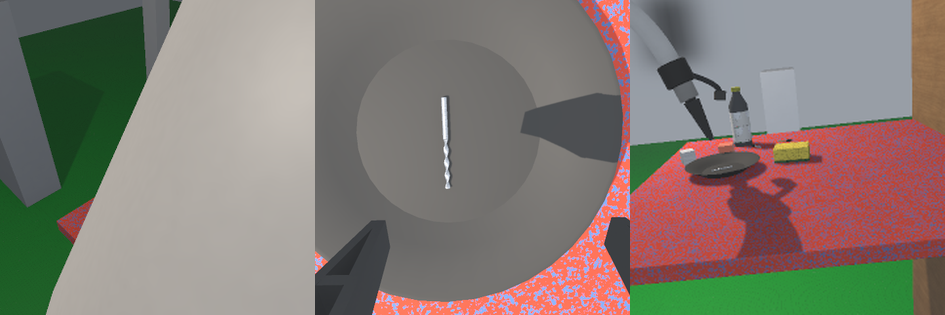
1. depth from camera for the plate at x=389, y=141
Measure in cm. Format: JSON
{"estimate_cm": 17.7}
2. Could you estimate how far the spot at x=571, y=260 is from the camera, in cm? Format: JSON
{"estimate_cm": 21.1}
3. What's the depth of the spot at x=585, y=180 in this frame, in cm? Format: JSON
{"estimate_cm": 18.1}
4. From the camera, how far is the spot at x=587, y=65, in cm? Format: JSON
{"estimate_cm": 16.7}
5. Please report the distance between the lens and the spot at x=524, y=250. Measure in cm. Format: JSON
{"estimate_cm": 18.6}
